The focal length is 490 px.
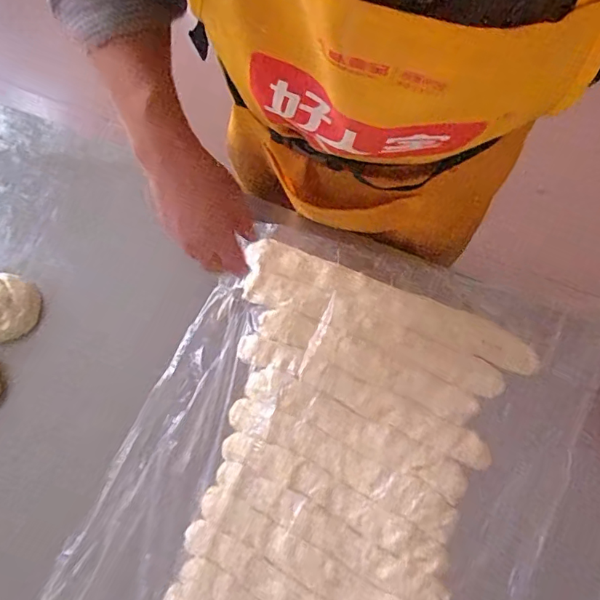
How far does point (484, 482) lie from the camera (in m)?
0.543

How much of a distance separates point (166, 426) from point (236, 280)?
0.183 m

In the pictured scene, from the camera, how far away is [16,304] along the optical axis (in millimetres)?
589

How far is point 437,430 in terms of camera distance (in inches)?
21.61

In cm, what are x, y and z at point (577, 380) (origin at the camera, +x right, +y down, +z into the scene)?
(31.4, 8.8, 57.0)

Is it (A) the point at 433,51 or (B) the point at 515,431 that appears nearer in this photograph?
(A) the point at 433,51

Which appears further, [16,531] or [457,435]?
[16,531]

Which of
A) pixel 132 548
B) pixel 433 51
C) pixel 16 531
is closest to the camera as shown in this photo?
pixel 433 51

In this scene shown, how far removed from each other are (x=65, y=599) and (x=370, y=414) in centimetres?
35.3

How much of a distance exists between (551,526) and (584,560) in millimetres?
42

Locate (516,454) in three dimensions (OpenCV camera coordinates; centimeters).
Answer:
(23.3, 16.4, 55.2)

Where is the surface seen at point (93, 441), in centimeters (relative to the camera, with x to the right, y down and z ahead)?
(-33.5, 22.6, 82.9)

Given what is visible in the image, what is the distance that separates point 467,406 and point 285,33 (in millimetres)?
440

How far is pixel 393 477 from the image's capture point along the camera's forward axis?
53.6 centimetres

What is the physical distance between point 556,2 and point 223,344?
1.544 feet

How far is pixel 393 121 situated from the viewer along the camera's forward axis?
0.299 metres

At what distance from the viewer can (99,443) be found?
836 mm

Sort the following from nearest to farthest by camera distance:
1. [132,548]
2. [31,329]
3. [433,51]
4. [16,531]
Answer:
[433,51] < [132,548] < [31,329] < [16,531]

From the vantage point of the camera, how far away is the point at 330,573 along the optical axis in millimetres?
516

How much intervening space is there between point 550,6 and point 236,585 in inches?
21.39

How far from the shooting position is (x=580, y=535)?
0.542 metres

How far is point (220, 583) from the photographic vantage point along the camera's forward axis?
0.519 metres

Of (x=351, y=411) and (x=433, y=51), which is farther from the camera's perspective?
(x=351, y=411)
